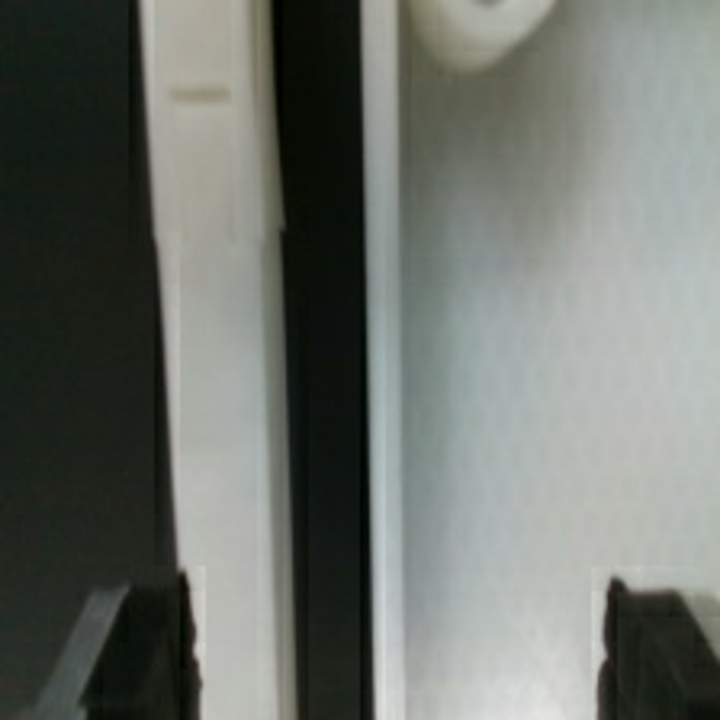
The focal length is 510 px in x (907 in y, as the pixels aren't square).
Any idea how far the tabletop at (548, 355) is from the point at (464, 368)? Reply in plain English.
Answer: The segment joining the tabletop at (548, 355) and the point at (464, 368) has a length of 0.9 inches.
depth from camera for the white strip at (210, 323)
Reply in plain English.
Answer: Relative to the camera, the white strip at (210, 323) sits at a depth of 4.2 inches.
Estimate how far the white strip at (210, 323) lies from the point at (593, 62) in the physical scene. Reply in plain English.
Answer: Between the point at (593, 62) and the white strip at (210, 323), the distance is 3.9 inches.
